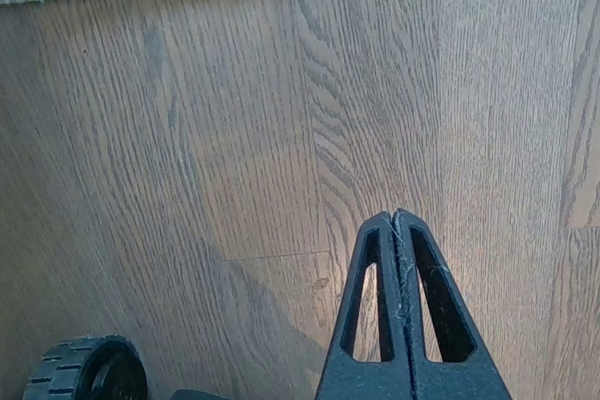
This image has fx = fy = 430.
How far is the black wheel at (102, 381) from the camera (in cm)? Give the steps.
Real span ~ 12.2 cm
Edges: (28, 383), (145, 380)
Span in pixels = sqrt((145 - 28)**2 + (383 - 380)**2) = 117 px
Distance = focal length * real span / span in pixels = 430 * 12.2 / 117 = 44.8 cm
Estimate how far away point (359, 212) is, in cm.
45.8
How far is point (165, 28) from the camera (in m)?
0.389
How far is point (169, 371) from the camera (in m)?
0.550
